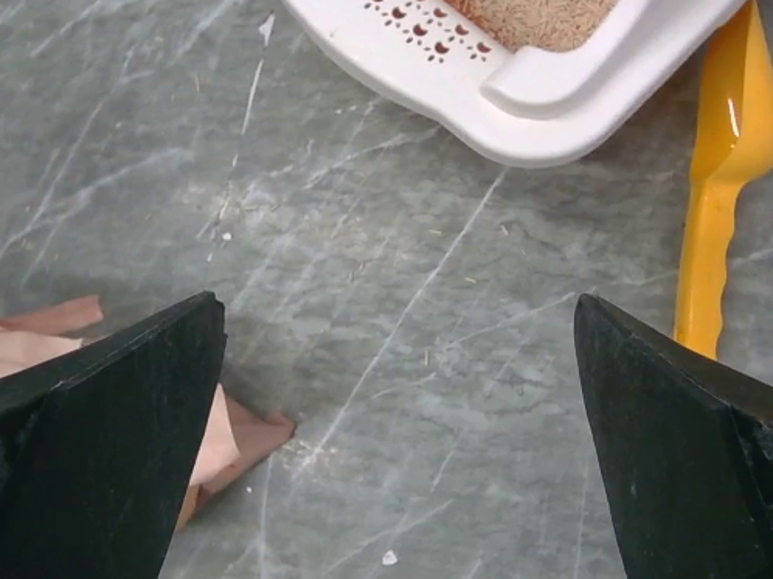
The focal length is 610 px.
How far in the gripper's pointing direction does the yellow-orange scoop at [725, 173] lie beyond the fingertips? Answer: Approximately 179mm.
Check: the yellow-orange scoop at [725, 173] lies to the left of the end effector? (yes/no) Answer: no
